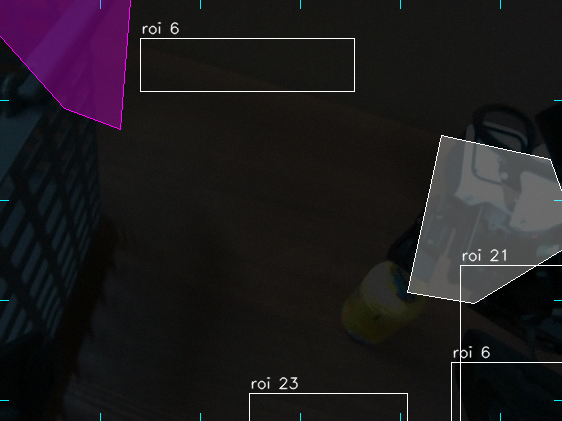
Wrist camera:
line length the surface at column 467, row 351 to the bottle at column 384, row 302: 28.3 cm.
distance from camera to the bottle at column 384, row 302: 36.7 cm.
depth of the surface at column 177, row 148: 54.1 cm.
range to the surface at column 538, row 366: 7.6 cm.
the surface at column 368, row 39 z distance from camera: 59.1 cm.
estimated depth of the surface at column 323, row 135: 61.8 cm.
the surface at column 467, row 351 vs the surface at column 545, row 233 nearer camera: The surface at column 467, row 351.
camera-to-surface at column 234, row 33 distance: 62.2 cm.
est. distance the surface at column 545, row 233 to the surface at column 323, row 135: 39.2 cm.
